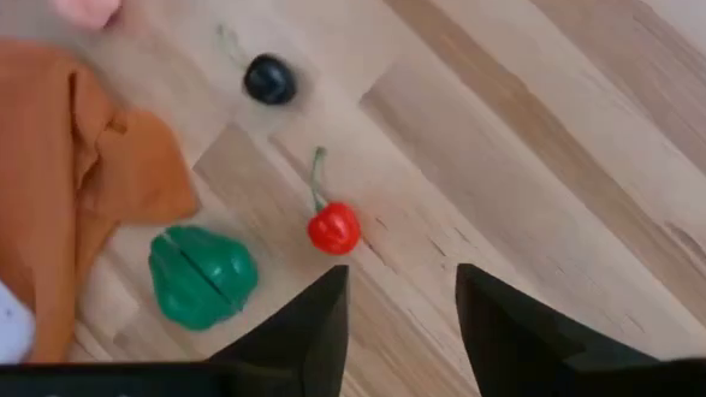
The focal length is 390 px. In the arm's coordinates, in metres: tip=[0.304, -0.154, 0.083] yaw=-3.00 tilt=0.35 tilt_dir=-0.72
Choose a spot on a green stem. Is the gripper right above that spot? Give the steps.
Green stem: pixel (321, 148)
Where the gripper would land: (433, 232)
Gap right in the picture ≈ -0.059 m
Gap up in the picture ≈ 0.043 m
Picture right, in the arm's axes = (cos(yaw), sin(yaw)) = (cos(-3.00), sin(-3.00)) = (-0.990, -0.141)
Picture up, in the arm's axes = (-sin(yaw), cos(yaw)) = (0.141, -0.990)
Move = gap right × picture right + gap up × picture up = -0.059 × (-0.990, -0.141) + 0.043 × (0.141, -0.990) = (0.064, -0.034) m
New position = tip + move = (0.304, -0.154) + (0.064, -0.034) = (0.368, -0.188) m
Distance to move = √(0.064² + (-0.034)²) = 0.072 m
Lined up (within 0.02 m)? 0.072 ≥ 0.02, so no
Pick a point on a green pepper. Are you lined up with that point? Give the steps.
Green pepper: pixel (201, 262)
Where the gripper would land: (433, 232)
Gap right in the picture ≈ -0.106 m
Gap up in the picture ≈ -0.012 m
Picture right, in the arm's axes = (cos(yaw), sin(yaw)) = (cos(-3.00), sin(-3.00)) = (-0.990, -0.141)
Picture up, in the arm's axes = (-sin(yaw), cos(yaw)) = (0.141, -0.990)
Move = gap right × picture right + gap up × picture up = -0.106 × (-0.990, -0.141) + (-0.012) × (0.141, -0.990) = (0.103, 0.027) m
New position = tip + move = (0.304, -0.154) + (0.103, 0.027) = (0.407, -0.127) m
Distance to move = √(0.103² + 0.027²) = 0.106 m
Lined up (within 0.02 m)? 0.106 ≥ 0.02, so no
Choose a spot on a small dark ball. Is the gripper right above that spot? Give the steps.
Small dark ball: pixel (271, 80)
Where the gripper would land: (433, 232)
Gap right in the picture ≈ -0.077 m
Gap up in the picture ≈ 0.075 m
Picture right, in the arm's axes = (cos(yaw), sin(yaw)) = (cos(-3.00), sin(-3.00)) = (-0.990, -0.141)
Picture up, in the arm's axes = (-sin(yaw), cos(yaw)) = (0.141, -0.990)
Move = gap right × picture right + gap up × picture up = -0.077 × (-0.990, -0.141) + 0.075 × (0.141, -0.990) = (0.087, -0.063) m
New position = tip + move = (0.304, -0.154) + (0.087, -0.063) = (0.391, -0.217) m
Distance to move = √(0.087² + (-0.063)²) = 0.107 m
Lined up (within 0.02 m)? 0.107 ≥ 0.02, so no
